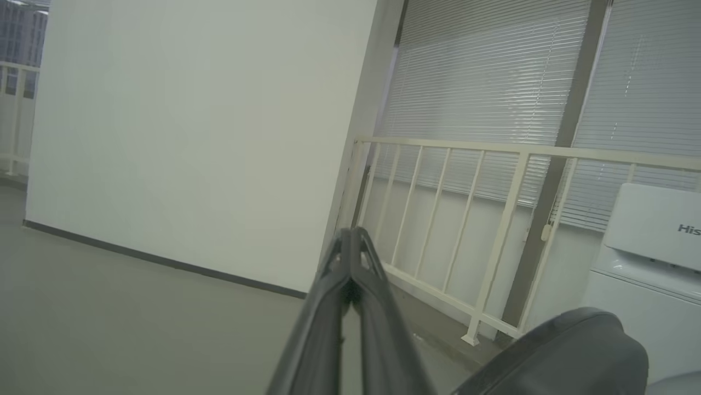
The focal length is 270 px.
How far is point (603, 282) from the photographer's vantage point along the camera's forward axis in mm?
333

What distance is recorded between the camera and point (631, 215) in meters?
0.331

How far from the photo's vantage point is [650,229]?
1.036 ft

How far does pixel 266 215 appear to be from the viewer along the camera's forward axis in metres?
1.119

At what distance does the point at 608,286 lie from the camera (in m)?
0.329

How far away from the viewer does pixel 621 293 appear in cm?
31.8

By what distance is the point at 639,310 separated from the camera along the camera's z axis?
30.5 centimetres

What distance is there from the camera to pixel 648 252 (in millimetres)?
311
